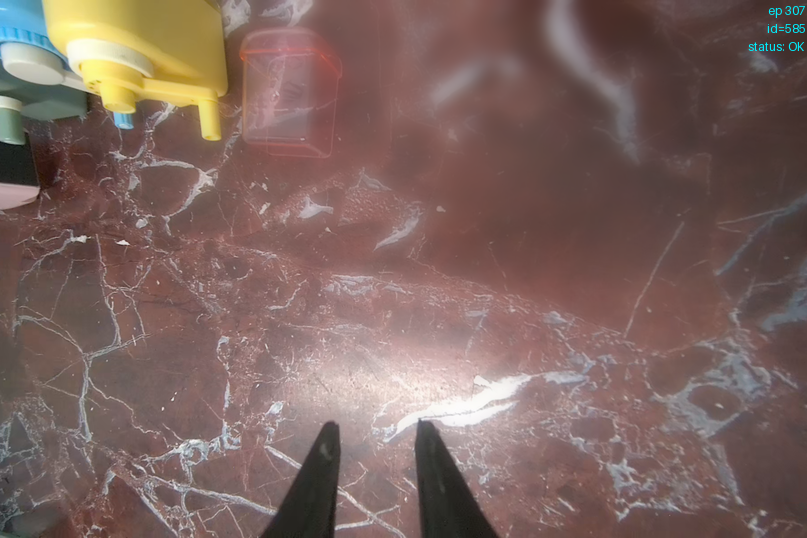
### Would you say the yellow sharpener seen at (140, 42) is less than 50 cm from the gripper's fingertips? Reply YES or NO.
YES

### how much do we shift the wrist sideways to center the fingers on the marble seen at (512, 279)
Something like 7.8 cm to the right.

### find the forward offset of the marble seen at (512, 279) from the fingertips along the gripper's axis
The marble seen at (512, 279) is 9.2 cm ahead.

